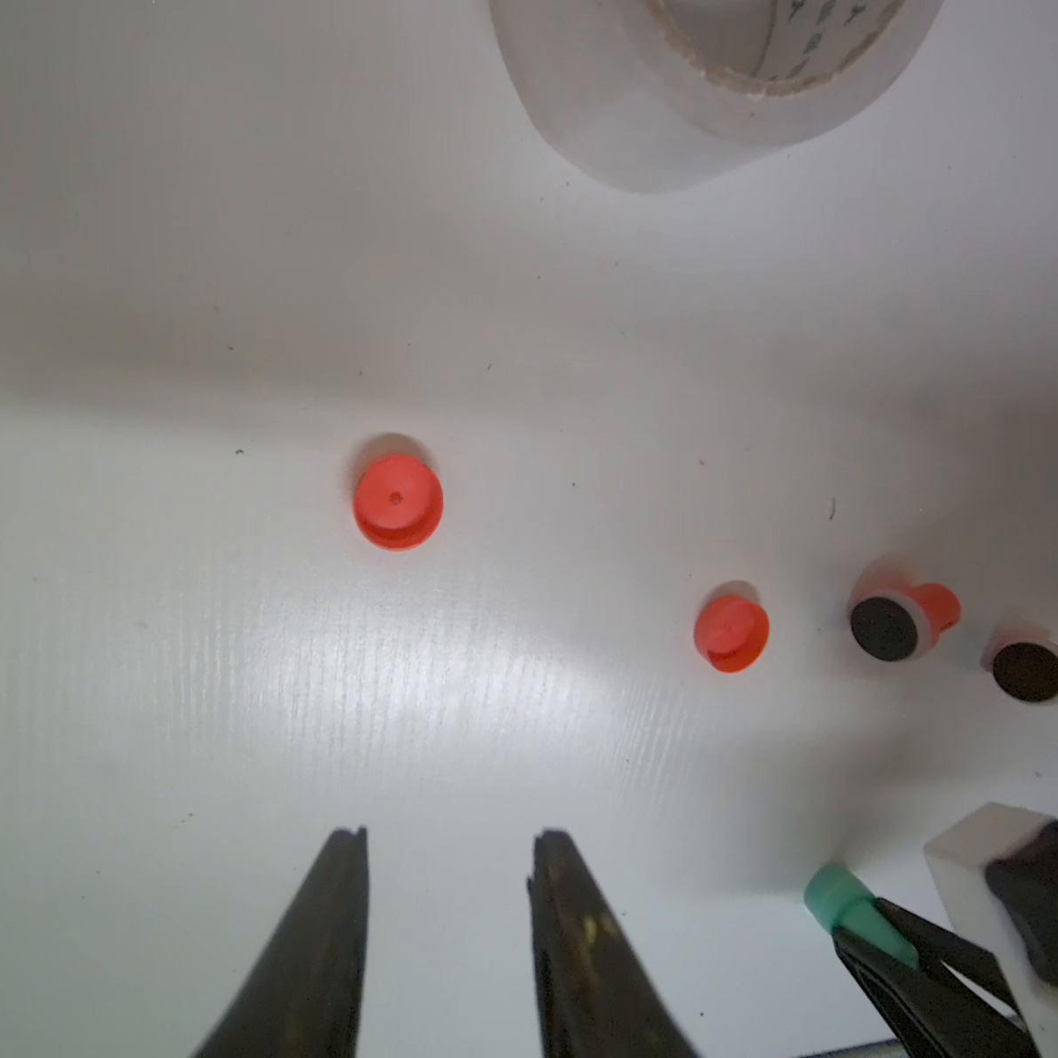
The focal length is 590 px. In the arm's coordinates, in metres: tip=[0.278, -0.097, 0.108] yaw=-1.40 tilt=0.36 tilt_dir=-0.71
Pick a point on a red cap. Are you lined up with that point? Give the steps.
Red cap: at (398, 494)
Going straight down, the gripper lands at: (366, 624)
Gap right in the image ≈ 0.011 m
Gap up in the image ≈ 0.039 m
Image right, in the arm's axes = (cos(yaw), sin(yaw)) = (cos(-1.40), sin(-1.40)) = (0.170, -0.985)
Image up, in the arm's axes = (-sin(yaw), cos(yaw)) = (0.985, 0.170)
Move = gap right × image right + gap up × image up = 0.011 × (0.170, -0.985) + 0.039 × (0.985, 0.170) = (0.040, -0.004) m
New position = tip + move = (0.278, -0.097) + (0.040, -0.004) = (0.318, -0.101) m
Distance to move = √(0.040² + (-0.004)²) = 0.040 m
Lined up (within 0.02 m)? 0.040 ≥ 0.02, so no
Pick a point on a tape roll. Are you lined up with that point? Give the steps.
Tape roll: at (662, 90)
Going straight down, the gripper lands at: (366, 624)
Gap right in the image ≈ 0.060 m
Gap up in the image ≈ 0.125 m
Image right, in the arm's axes = (cos(yaw), sin(yaw)) = (cos(-1.40), sin(-1.40)) = (0.170, -0.985)
Image up, in the arm's axes = (-sin(yaw), cos(yaw)) = (0.985, 0.170)
Move = gap right × image right + gap up × image up = 0.060 × (0.170, -0.985) + 0.125 × (0.985, 0.170) = (0.133, -0.038) m
New position = tip + move = (0.278, -0.097) + (0.133, -0.038) = (0.411, -0.135) m
Distance to move = √(0.133² + (-0.038)²) = 0.138 m
Lined up (within 0.02 m)? 0.138 ≥ 0.02, so no
